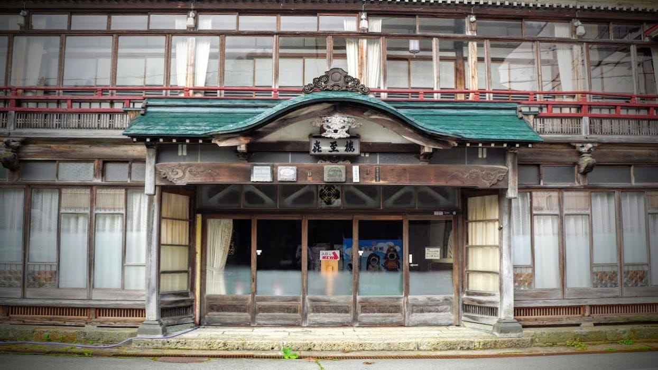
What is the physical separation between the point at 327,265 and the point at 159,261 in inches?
157

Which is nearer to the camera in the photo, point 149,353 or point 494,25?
point 149,353

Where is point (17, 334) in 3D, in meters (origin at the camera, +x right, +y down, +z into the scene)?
(-7.06, 3.38, 11.67)

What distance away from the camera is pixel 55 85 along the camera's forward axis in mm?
13242

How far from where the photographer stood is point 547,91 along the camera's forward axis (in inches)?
532

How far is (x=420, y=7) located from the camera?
44.8 ft

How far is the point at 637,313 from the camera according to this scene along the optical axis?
12.8 metres

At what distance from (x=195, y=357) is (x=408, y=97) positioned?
8158 millimetres

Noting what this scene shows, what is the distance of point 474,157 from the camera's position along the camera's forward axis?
11633mm

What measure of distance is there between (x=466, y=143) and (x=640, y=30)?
731cm

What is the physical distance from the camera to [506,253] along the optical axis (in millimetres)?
11766

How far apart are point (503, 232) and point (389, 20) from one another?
20.7 ft

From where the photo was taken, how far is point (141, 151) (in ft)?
40.1

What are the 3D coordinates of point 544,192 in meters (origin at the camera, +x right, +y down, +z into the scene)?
(5.35, 0.19, 12.77)

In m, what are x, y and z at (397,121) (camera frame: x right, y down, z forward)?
(1.44, -1.34, 10.84)

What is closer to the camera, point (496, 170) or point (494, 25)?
point (496, 170)

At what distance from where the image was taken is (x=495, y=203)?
12266mm

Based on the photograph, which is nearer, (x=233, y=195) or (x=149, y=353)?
(x=149, y=353)

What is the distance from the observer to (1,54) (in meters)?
13.4

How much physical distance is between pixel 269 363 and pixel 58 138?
23.9 ft

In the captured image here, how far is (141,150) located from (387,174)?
5852 mm
